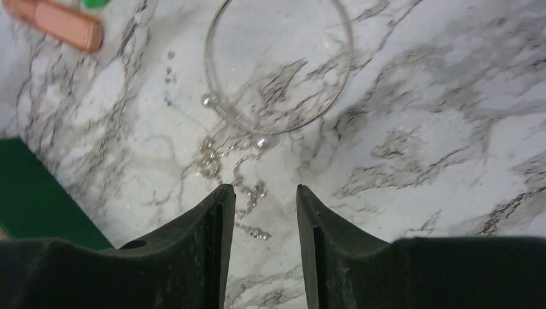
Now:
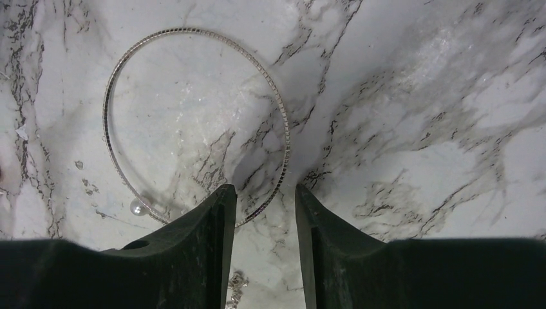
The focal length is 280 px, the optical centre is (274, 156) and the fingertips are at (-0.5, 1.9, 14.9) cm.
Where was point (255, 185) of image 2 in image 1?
[305, 109]
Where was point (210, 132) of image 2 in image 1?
[288, 57]
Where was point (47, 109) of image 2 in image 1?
[168, 4]
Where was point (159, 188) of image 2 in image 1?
[227, 92]
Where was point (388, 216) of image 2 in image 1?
[397, 161]
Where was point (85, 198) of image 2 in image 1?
[161, 85]
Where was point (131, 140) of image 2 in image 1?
[223, 47]
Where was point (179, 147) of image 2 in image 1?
[259, 62]
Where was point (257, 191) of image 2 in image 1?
[305, 114]
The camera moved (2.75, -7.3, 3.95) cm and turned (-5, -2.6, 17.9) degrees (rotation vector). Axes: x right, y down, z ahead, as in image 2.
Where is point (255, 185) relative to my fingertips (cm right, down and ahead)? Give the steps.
Same point in image 1: (305, 109)
Lens distortion: small
Corrected for the turn = (305, 109) rotated by (5, 2.6, -17.9) degrees = (298, 74)
Shift in y = 74 − 185 = -111 px
Pixels from centre = 74 − 156 = -82 px
Depth = (focal length × move down − pixels from centre × move ahead) / shift = (280 × (-7.3) − (-82) × 3.95) / (-111) = (-2044 − (-323.9)) / (-111) = -1720.1 / (-111) = 15.5 cm
Right of the camera = (x − centre x) × depth / focal length = (255 − 274) × 15.5 / 280 = -1.1 cm
Down from the camera = (y − centre y) × depth / focal length = (185 − 156) × 15.5 / 280 = 1.6 cm
Offset = (right, down, depth) − fingertips = (-1.1, 1.6, 15.5) − (-0.5, 1.9, 14.9) = (-0.6, -0.3, 0.6) cm
Between the fingers? maybe
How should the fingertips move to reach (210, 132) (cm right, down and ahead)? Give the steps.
Same point in image 1: (288, 57)
Lens distortion: small
Corrected for the turn = (288, 57) rotated by (5, 2.6, -17.9) degrees = (265, 27)
Shift in y = 27 − 132 = -105 px
Pixels from centre = 27 − 156 = -129 px
Depth = (focal length × move down − pixels from centre × move ahead) / shift = (280 × (-7.3) − (-129) × 3.95) / (-105) = (-2044 − (-509.55)) / (-105) = -1534.45 / (-105) = 14.6 cm
Right of the camera = (x − centre x) × depth / focal length = (210 − 274) × 14.6 / 280 = -3.3 cm
Down from the camera = (y − centre y) × depth / focal length = (132 − 156) × 14.6 / 280 = -1.3 cm
Offset = (right, down, depth) − fingertips = (-3.3, -1.3, 14.6) − (-0.5, 1.9, 14.9) = (-2.8, -3.2, -0.3) cm
Between the fingers? no
